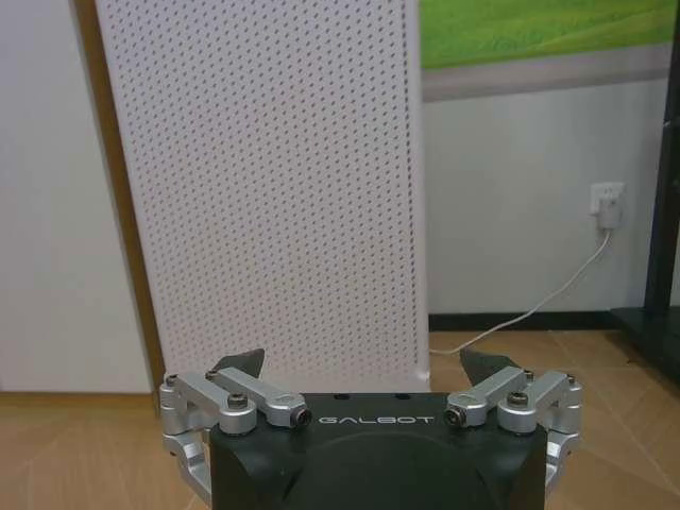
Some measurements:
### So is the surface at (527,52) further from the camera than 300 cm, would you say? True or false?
False

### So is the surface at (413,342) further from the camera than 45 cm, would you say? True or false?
True

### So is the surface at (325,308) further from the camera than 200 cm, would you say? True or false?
False

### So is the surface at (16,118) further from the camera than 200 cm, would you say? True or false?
False

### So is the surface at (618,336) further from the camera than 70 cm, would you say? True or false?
True

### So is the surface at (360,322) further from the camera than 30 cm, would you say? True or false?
True

